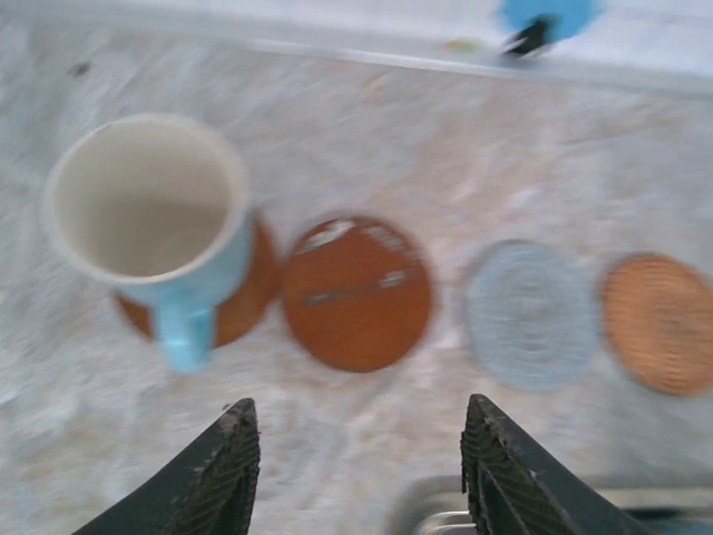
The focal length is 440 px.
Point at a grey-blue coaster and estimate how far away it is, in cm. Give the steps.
Position in the image: (533, 315)
Edges: (524, 241), (536, 390)
Size in the image = √((536 − 524)² + (390 − 241)²) = 149 px
Physical size ≈ 10.9 cm
Distance = focal length × physical size ÷ size in the image = 440 × 10.9 ÷ 149 = 32.2 cm
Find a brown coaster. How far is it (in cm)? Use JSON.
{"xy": [251, 295], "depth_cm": 28.8}
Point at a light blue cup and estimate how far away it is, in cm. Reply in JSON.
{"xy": [149, 223], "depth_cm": 25.6}
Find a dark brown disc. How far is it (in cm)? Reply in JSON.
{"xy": [357, 292], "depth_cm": 29.8}
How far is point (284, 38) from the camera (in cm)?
39.0
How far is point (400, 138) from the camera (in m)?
0.357
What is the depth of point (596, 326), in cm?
32.0
